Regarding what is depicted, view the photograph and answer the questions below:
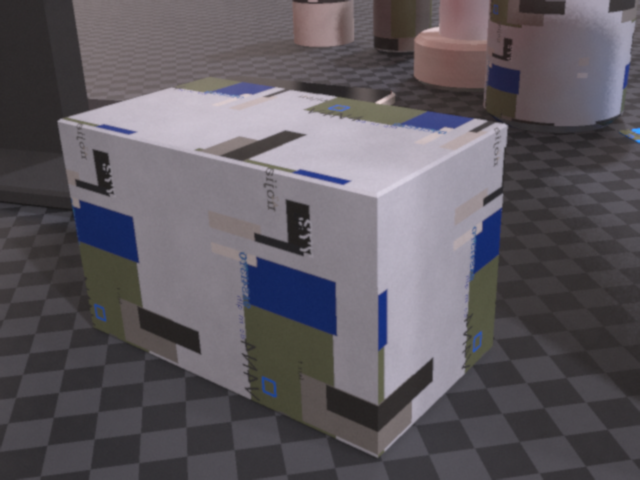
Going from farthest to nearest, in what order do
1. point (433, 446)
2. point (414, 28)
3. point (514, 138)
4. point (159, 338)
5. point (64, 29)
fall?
point (414, 28) → point (514, 138) → point (64, 29) → point (159, 338) → point (433, 446)

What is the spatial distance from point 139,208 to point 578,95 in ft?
1.048

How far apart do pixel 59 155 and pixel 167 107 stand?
20.6 cm

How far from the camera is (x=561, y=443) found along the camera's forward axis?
22.6 centimetres

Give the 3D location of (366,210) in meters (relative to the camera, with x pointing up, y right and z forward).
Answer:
(0.007, 0.011, 0.193)

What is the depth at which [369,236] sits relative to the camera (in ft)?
0.641

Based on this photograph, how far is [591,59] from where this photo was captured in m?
0.468

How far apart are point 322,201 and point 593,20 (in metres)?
0.324

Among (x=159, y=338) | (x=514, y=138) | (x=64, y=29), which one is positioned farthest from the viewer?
(x=514, y=138)

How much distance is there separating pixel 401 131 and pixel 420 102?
34.3cm

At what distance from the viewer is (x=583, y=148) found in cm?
46.4

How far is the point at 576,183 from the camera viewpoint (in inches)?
16.24

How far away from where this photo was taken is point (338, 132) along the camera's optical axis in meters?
0.237

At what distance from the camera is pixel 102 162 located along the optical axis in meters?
0.253

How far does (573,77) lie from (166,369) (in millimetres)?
320

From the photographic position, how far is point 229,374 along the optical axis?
0.251 meters

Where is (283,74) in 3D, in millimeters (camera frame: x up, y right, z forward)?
(138, -30, 664)

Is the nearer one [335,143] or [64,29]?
[335,143]

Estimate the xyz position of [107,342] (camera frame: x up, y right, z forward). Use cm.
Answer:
(-3.7, -7.6, 28.4)

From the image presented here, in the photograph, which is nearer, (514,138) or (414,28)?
(514,138)

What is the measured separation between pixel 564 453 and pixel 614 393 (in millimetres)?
36

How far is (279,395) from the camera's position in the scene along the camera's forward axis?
0.239 m
